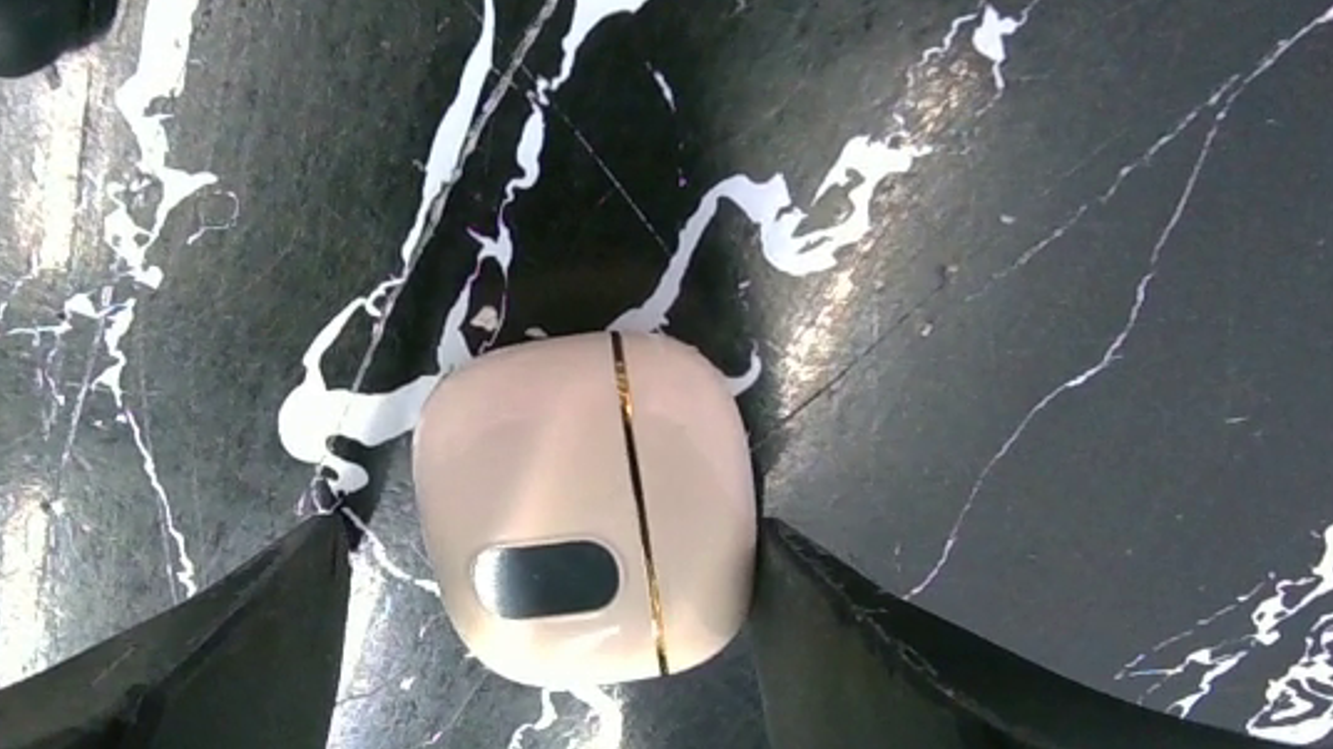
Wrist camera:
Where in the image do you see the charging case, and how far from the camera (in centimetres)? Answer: [585, 508], 12 cm
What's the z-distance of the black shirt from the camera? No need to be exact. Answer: I don't see the black shirt anywhere in the frame.
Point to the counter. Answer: [1038, 172]
